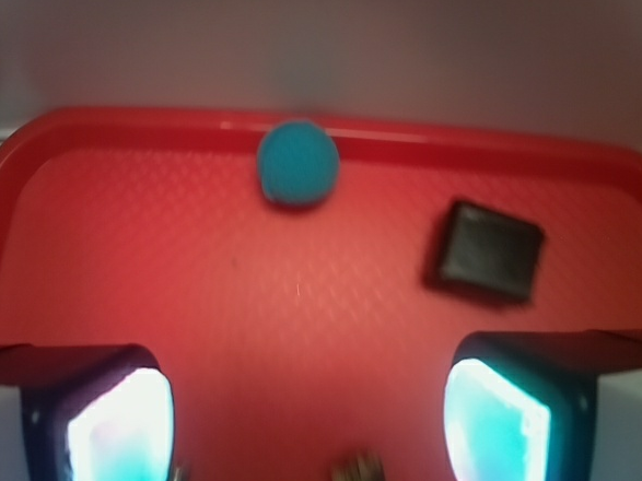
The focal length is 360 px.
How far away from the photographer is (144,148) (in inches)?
7.54

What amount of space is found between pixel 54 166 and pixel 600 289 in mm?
310

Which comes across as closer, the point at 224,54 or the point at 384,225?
the point at 224,54

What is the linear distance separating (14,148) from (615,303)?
0.338 m

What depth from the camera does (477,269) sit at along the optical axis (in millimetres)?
169

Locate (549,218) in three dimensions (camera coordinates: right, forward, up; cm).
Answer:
(12.7, 20.1, 1.2)

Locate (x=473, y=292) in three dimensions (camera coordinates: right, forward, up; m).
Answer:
(0.078, 0.187, -0.027)

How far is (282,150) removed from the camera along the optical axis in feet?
0.549

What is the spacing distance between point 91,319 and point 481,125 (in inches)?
8.91

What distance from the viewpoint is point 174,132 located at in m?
0.186

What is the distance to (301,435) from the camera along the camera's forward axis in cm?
16.4

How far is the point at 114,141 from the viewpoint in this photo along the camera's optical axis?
0.618ft

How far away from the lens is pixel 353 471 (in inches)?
5.86

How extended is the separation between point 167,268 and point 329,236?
3.33 inches

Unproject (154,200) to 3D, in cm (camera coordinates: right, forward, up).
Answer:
(-8.8, 18.6, 2.1)

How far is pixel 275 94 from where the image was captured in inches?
7.05

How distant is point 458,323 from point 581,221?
0.313ft

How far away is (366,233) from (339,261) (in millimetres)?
21

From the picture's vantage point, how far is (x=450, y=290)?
187 millimetres
